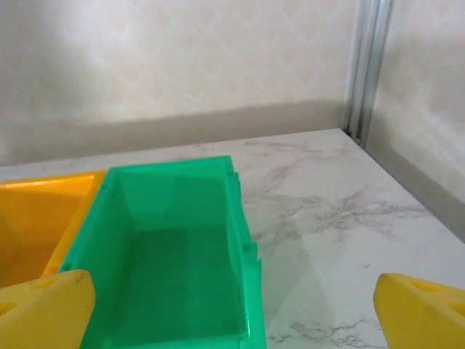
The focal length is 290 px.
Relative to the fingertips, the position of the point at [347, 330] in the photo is lower.
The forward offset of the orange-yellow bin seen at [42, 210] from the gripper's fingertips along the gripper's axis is 0.171 meters.
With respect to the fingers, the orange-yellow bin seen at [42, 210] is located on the left.
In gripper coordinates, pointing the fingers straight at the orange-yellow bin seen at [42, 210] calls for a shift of 0.191 meters to the left and 0.076 meters down.
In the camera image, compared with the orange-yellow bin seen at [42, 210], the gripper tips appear lower.
